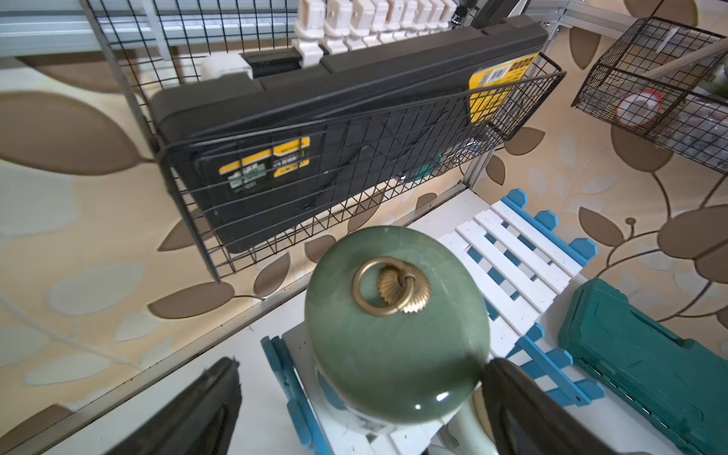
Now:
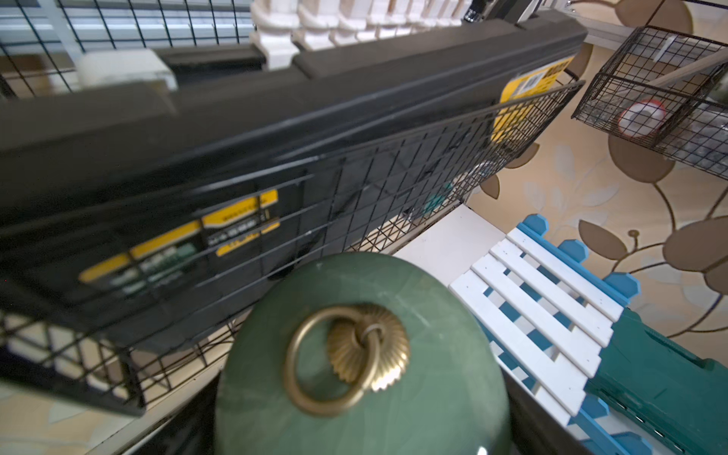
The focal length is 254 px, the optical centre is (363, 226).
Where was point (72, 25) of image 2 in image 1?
[163, 27]
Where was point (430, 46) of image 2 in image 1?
[409, 50]
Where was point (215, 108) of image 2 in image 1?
[282, 88]
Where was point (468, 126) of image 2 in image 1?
[442, 106]
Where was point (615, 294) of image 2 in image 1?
[576, 255]
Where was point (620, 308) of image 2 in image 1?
[578, 267]
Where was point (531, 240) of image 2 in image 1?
[511, 211]
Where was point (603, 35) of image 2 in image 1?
[610, 25]
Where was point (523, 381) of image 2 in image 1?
[486, 311]
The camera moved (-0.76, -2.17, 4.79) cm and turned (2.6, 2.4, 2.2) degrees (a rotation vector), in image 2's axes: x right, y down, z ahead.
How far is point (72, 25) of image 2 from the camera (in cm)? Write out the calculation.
Same point in image 1: (163, 27)
Lens distortion: small, but non-square pixels can throw off triangulation
Depth ≈ 11.7 cm
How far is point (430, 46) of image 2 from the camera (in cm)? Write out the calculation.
Same point in image 1: (409, 50)
Lens distortion: small, but non-square pixels can throw off triangulation
Depth ≈ 8.4 cm
